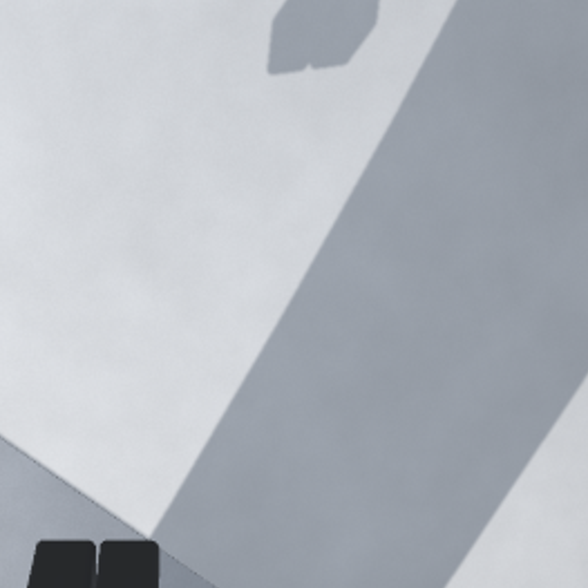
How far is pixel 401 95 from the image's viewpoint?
291 millimetres

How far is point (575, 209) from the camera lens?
32.3 centimetres

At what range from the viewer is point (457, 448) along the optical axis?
1.052 feet

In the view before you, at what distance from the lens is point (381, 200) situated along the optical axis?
11.60 inches

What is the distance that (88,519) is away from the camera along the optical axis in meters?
0.272

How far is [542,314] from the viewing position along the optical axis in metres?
0.325

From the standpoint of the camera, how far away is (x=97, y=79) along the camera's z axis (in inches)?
9.98
